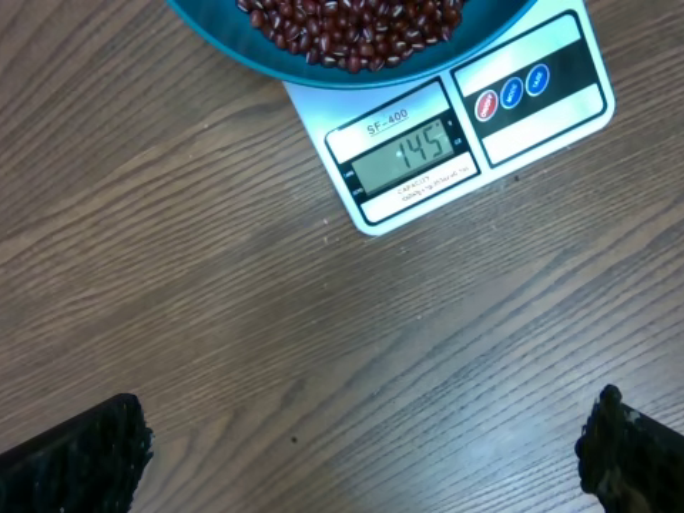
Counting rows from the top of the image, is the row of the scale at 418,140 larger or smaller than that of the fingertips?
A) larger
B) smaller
B
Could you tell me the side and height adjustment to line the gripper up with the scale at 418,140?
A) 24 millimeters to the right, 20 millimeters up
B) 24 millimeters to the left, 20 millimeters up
A
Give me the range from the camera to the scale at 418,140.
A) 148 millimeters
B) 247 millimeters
B
